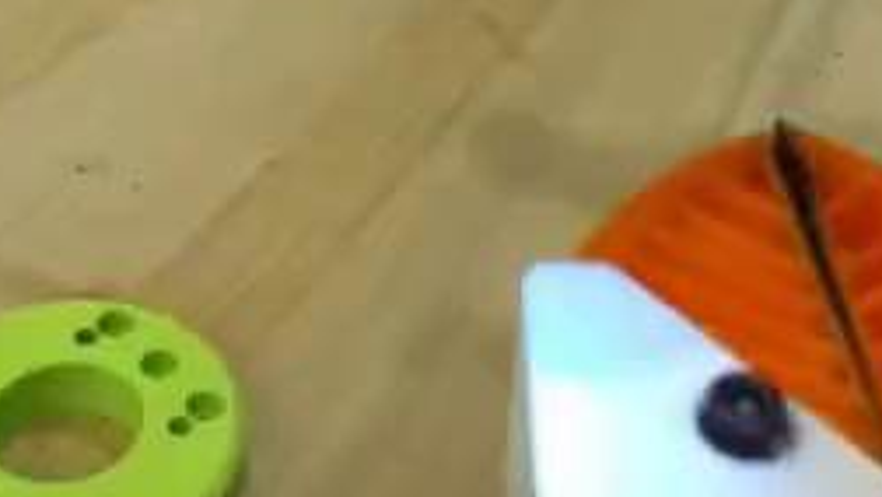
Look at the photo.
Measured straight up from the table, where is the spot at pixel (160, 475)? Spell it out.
Two centimetres

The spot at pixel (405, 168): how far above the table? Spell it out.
Zero centimetres

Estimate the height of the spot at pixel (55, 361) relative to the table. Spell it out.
Two centimetres

